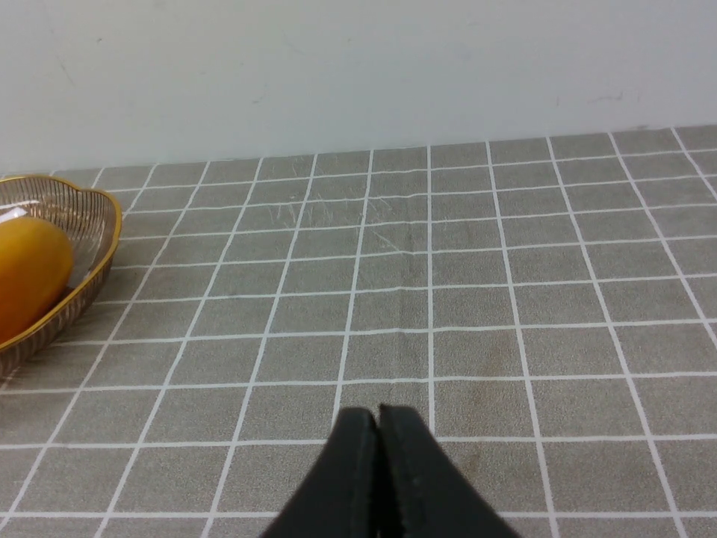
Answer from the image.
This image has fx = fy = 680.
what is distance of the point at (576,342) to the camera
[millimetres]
Maybe 353 millimetres.
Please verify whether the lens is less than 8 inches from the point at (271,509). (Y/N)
N
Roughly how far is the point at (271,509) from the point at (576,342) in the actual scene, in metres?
Just about 0.18 metres.
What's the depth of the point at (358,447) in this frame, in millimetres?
Depth: 97 millimetres.
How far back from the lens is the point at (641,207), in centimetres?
46 centimetres, roughly.
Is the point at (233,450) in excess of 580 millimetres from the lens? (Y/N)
N
